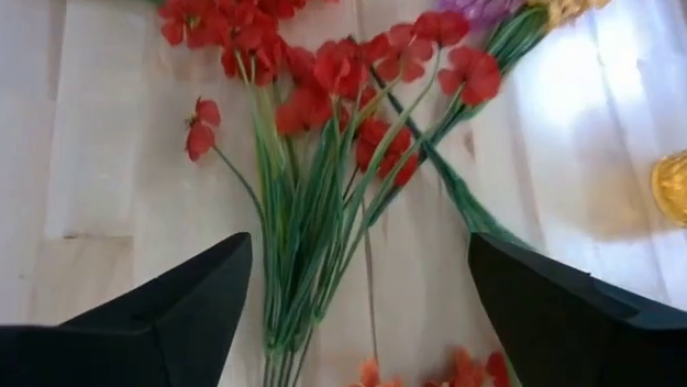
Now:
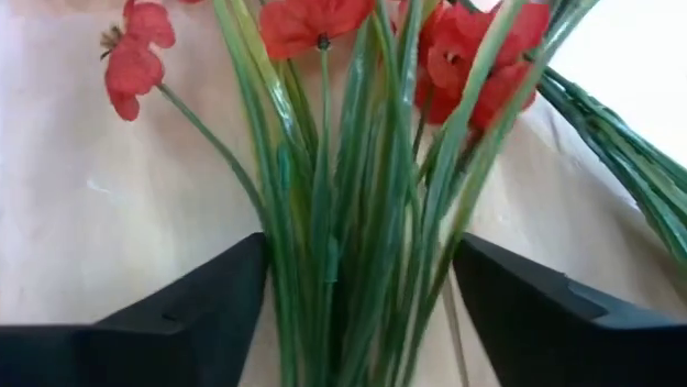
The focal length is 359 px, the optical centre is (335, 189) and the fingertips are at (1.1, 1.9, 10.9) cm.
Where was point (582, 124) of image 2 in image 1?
[448, 184]
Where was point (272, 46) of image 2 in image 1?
[279, 127]
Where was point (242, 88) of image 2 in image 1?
[259, 149]
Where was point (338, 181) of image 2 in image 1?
[305, 200]
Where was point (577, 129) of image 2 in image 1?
[446, 186]
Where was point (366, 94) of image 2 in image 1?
[326, 156]
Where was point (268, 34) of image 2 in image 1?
[278, 121]
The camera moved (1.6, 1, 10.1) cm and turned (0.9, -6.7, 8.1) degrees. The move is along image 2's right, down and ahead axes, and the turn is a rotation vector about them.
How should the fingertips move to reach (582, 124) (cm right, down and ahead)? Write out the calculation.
In image 1: (448, 184)
Lens distortion: small
With the camera's turn undone = (448, 184) rotated by (-0.9, 6.7, -8.1) degrees = (494, 170)
Shift in x = 494 - 582 = -88 px
Pixels from centre = 494 - 335 = 159 px
Depth = (focal length * move right - pixels from centre * move ahead) / shift = (359 * 1.6 - 159 * 10.1) / (-88) = (574.4 - 1605.9) / (-88) = -1031.5 / (-88) = 11.7 cm
Right of the camera = (x - centre x) * depth / focal length = (582 - 335) * 11.7 / 359 = 8.0 cm
Down from the camera = (y - centre y) * depth / focal length = (124 - 189) * 11.7 / 359 = -2.1 cm
From the fingertips = (right, down, depth) - fingertips = (8.0, -2.1, 11.7) - (1.1, 1.9, 10.9) = (6.9, -4.0, 0.8) cm
Between the fingers? no
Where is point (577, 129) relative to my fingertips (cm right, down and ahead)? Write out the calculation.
In image 1: (446, 186)
Lens distortion: small
With the camera's turn undone = (446, 186) rotated by (-0.9, 6.7, -8.1) degrees = (493, 172)
Shift in x = 493 - 577 = -84 px
Pixels from centre = 493 - 335 = 158 px
Depth = (focal length * move right - pixels from centre * move ahead) / shift = (359 * 1.6 - 158 * 10.1) / (-84) = (574.4 - 1595.8) / (-84) = -1021.4 / (-84) = 12.2 cm
Right of the camera = (x - centre x) * depth / focal length = (577 - 335) * 12.2 / 359 = 8.2 cm
Down from the camera = (y - centre y) * depth / focal length = (129 - 189) * 12.2 / 359 = -2.0 cm
From the fingertips = (right, down, depth) - fingertips = (8.2, -2.0, 12.2) - (1.1, 1.9, 10.9) = (7.1, -3.9, 1.3) cm
Between the fingers? no
